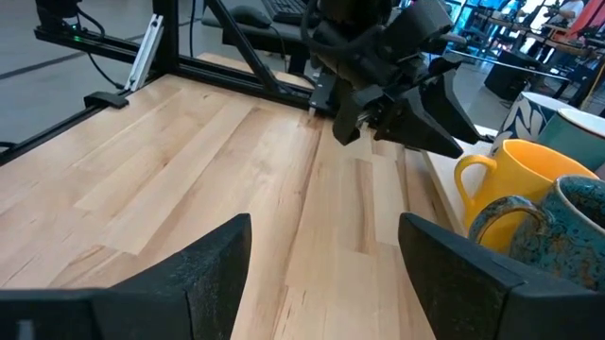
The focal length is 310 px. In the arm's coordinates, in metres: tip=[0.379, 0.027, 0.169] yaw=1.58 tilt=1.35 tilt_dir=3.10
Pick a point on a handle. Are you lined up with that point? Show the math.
Handle: pixel (471, 160)
Spot straight below the gripper: below the picture
Gap right in the picture ≈ 0.179 m
Gap up in the picture ≈ 0.186 m
Picture right, in the arm's axes = (cos(yaw), sin(yaw)) = (cos(1.58), sin(1.58)) = (-0.009, 1.000)
Picture up, in the arm's axes = (-sin(yaw), cos(yaw)) = (-1.000, -0.009)
Move = gap right · picture right + gap up · picture up = 0.179 · (-0.009, 1.000) + 0.186 · (-1.000, -0.009) = (-0.188, 0.177) m
New position = tip + move = (0.379, 0.027) + (-0.188, 0.177) = (0.191, 0.204) m
Distance to move = √((-0.188)² + 0.177²) = 0.258 m
Lined up (within 0.02 m)? 0.258 ≥ 0.02, so no
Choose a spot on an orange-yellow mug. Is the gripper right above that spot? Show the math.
Orange-yellow mug: pixel (522, 182)
Spot straight below the gripper: below the picture
Gap right in the picture ≈ 0.213 m
Gap up in the picture ≈ 0.153 m
Picture right, in the arm's axes = (cos(yaw), sin(yaw)) = (cos(1.58), sin(1.58)) = (-0.009, 1.000)
Picture up, in the arm's axes = (-sin(yaw), cos(yaw)) = (-1.000, -0.009)
Move = gap right · picture right + gap up · picture up = 0.213 · (-0.009, 1.000) + 0.153 · (-1.000, -0.009) = (-0.155, 0.212) m
New position = tip + move = (0.379, 0.027) + (-0.155, 0.212) = (0.224, 0.239) m
Distance to move = √((-0.155)² + 0.212²) = 0.263 m
Lined up (within 0.02 m)? 0.263 ≥ 0.02, so no
